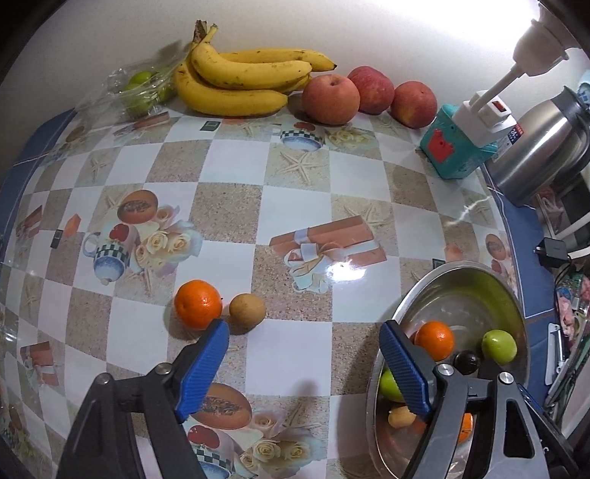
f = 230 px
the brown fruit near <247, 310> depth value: 6in
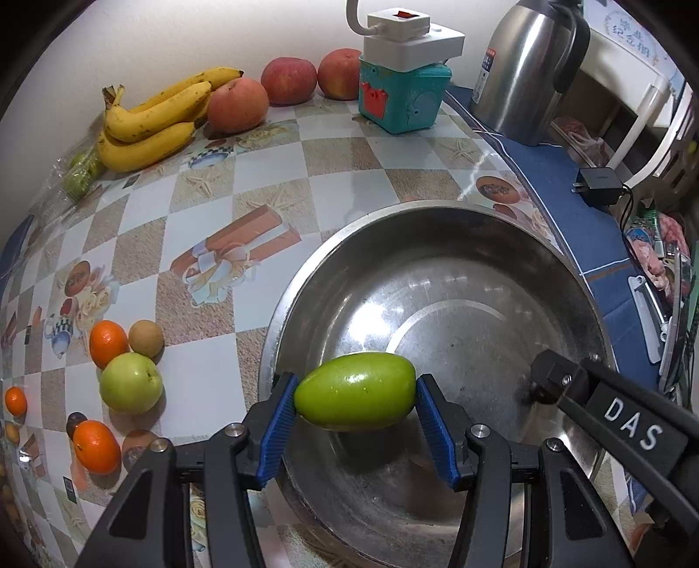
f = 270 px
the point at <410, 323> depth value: 7in
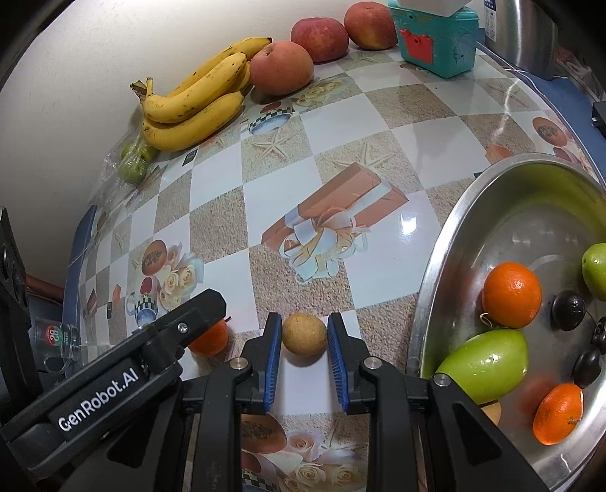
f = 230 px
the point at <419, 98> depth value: 6in
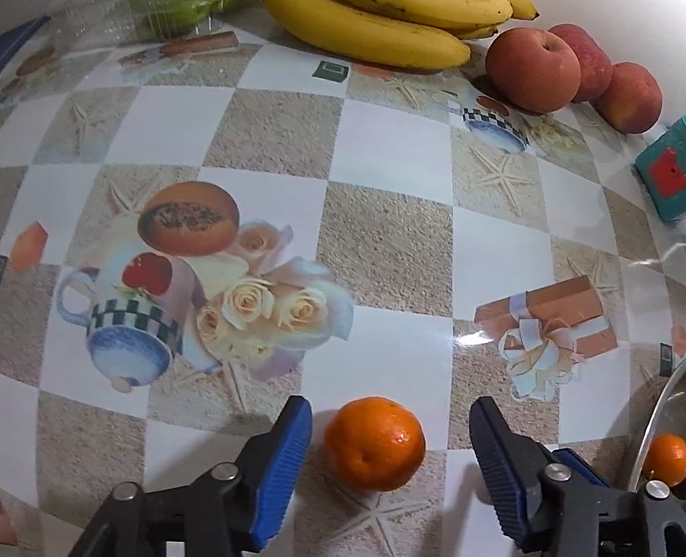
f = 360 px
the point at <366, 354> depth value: 6in
